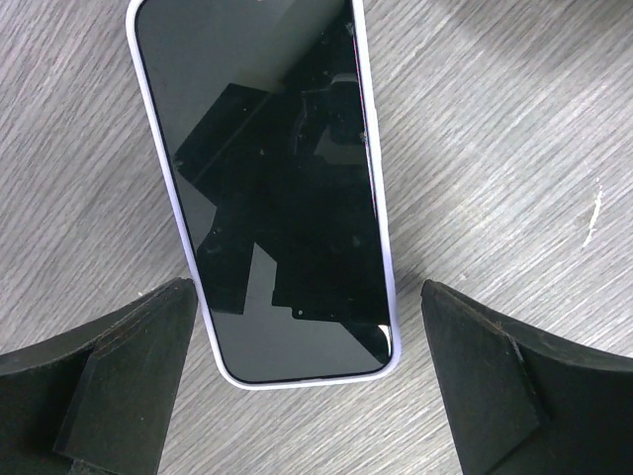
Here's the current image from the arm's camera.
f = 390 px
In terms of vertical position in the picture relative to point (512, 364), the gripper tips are further up.
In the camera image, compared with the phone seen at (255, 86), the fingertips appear lower.
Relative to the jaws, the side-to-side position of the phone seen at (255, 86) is 0.6 in left.
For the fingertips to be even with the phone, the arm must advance 1.5 in.
